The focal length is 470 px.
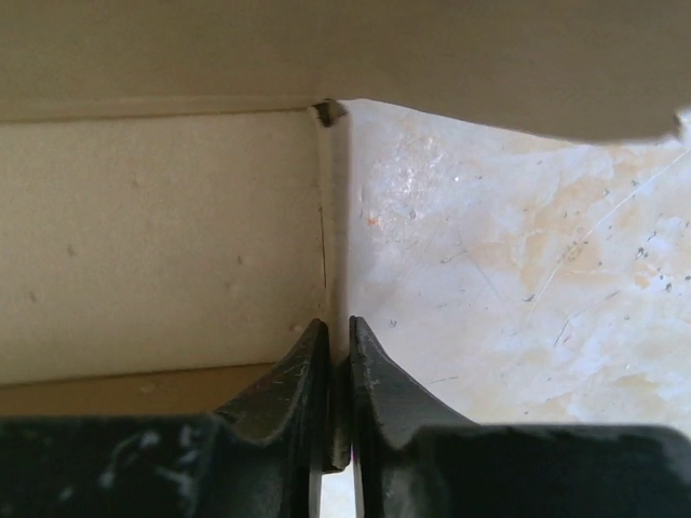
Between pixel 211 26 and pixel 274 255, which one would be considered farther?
pixel 274 255

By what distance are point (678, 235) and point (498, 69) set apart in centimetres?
9.3

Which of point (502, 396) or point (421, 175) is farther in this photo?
point (502, 396)

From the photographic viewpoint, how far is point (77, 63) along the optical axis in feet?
0.41

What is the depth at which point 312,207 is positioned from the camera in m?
0.15

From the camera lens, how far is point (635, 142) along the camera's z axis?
14.9cm

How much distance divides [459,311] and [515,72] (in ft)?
0.26

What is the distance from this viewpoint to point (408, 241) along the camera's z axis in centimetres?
15.5

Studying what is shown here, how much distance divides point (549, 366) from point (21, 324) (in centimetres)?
18.8

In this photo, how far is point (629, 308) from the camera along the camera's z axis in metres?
0.17

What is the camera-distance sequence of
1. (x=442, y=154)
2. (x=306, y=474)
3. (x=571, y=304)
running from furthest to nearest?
(x=571, y=304)
(x=442, y=154)
(x=306, y=474)

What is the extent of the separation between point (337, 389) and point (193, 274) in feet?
0.20

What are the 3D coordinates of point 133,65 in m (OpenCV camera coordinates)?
(-0.057, -0.052, 0.126)

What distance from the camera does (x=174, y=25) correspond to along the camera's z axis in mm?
124

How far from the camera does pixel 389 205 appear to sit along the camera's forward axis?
0.15 metres

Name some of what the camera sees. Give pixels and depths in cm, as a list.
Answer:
- box wall (109,237): 14.3 cm

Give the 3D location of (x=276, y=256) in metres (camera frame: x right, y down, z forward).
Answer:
(-0.022, -0.001, 0.150)

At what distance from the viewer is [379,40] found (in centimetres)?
13.0
